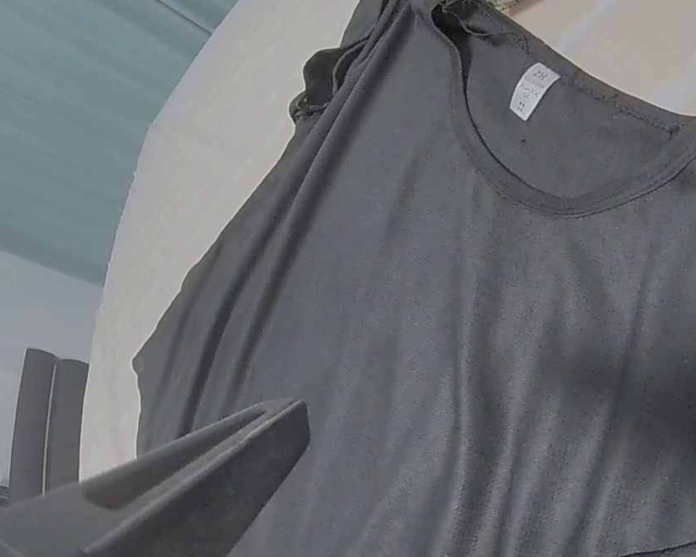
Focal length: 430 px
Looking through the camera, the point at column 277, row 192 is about 38.0 cm away.
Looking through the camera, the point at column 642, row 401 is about 12.7 cm away.
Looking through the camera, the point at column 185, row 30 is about 150.8 cm away.
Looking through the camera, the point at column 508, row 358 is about 17.7 cm away.
